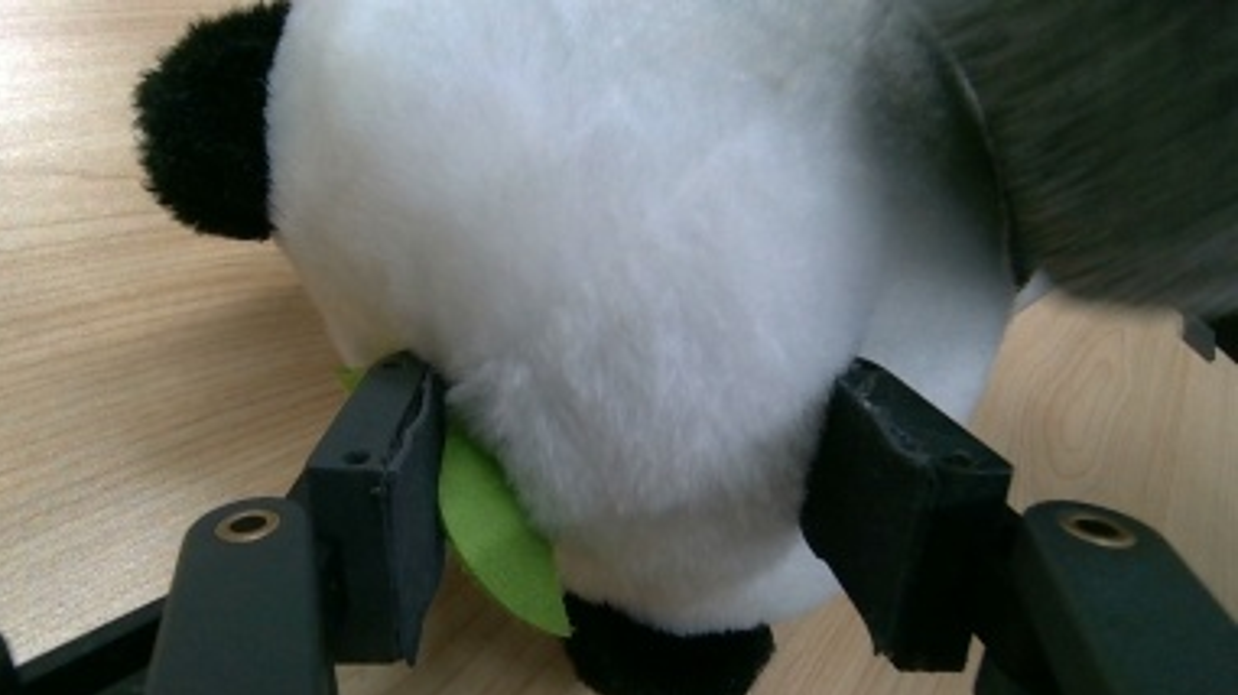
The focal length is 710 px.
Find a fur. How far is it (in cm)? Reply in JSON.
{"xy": [602, 206], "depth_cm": 9.4}
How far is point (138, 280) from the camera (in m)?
0.143
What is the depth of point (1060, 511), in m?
0.068
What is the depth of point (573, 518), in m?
0.095
